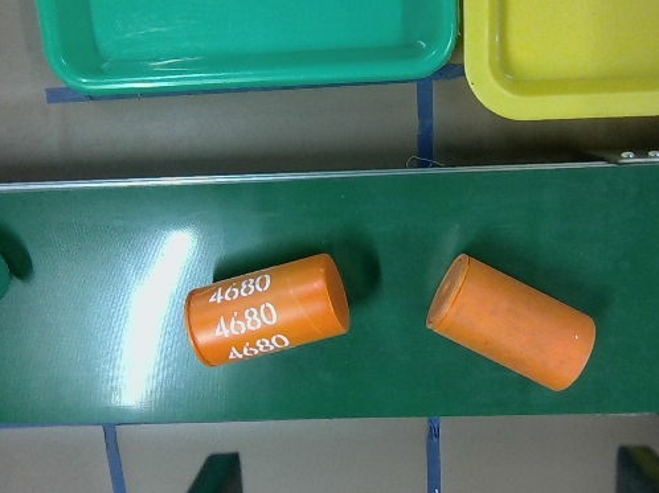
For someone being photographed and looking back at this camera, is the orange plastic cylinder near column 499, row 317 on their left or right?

Left.

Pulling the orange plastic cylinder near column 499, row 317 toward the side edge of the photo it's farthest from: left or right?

Left.

